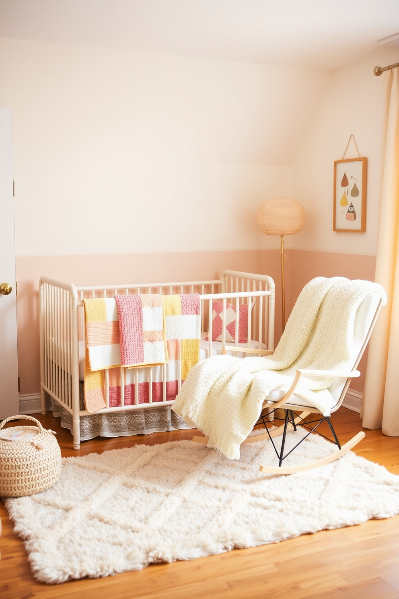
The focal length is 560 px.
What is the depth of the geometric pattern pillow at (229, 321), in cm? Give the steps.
Edge pixels: (220, 299), (220, 341)
True size ≈ 25.2 cm
Size in pixels = 341 - 299 = 42 px
Depth = focal length · true size / size in pixels = 560 · 25.2 / 42 = 336.0 cm
